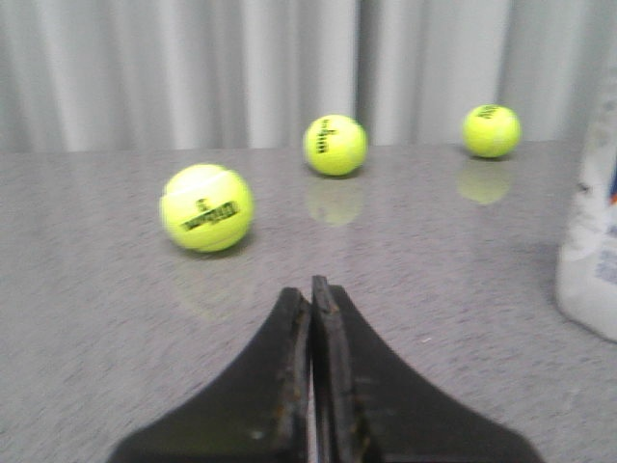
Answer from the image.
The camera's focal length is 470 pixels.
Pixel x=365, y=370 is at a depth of 7.8cm.
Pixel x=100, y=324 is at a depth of 29.4cm.
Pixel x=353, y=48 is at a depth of 61.4cm.
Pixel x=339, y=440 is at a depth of 7.7cm.
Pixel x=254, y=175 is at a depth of 54.7cm.
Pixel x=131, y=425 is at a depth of 22.4cm.
